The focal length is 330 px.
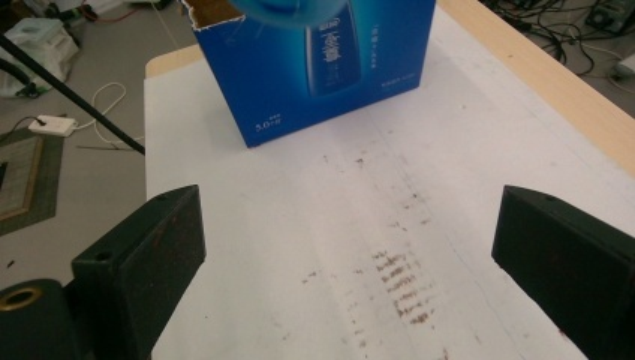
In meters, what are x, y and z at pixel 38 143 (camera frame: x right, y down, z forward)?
(-1.297, -0.168, 1.503)

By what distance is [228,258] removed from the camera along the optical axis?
1.118 ft

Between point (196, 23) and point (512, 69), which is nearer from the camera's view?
point (196, 23)

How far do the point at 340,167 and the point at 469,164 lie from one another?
0.477 ft

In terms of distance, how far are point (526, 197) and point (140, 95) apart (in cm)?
181.8

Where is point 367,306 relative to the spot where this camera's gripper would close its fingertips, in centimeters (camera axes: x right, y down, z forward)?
(3.8, 11.0, 18.4)

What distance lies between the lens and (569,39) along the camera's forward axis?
1.48m

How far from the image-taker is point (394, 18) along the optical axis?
1.124ft

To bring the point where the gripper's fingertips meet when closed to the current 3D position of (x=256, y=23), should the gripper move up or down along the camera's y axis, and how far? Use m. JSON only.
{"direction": "up", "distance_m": 0.149}

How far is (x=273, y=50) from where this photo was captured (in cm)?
32.3

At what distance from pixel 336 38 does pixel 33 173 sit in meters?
1.64

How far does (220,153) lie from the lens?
42.3cm

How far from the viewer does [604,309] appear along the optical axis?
0.210ft

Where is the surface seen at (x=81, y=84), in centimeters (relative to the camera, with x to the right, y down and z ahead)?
(-124.7, -50.1, 171.1)

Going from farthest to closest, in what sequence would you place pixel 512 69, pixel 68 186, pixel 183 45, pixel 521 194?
pixel 183 45 > pixel 68 186 > pixel 512 69 > pixel 521 194

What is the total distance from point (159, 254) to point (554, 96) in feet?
1.67

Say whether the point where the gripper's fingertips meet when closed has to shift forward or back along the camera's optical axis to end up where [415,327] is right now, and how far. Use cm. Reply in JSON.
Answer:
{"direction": "forward", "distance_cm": 16.9}

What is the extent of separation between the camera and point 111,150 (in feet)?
4.69

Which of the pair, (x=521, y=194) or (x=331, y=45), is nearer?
(x=521, y=194)

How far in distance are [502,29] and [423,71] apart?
0.596 ft

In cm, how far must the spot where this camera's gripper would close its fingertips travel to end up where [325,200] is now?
25.1

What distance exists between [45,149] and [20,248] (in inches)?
19.94

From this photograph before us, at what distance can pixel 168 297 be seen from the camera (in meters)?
0.07

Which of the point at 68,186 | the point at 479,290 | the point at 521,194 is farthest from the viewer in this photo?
the point at 68,186

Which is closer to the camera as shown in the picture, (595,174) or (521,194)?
(521,194)

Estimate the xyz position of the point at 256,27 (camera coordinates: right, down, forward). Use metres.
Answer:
(-0.055, -0.140, 0.299)

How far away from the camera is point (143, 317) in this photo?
63 mm
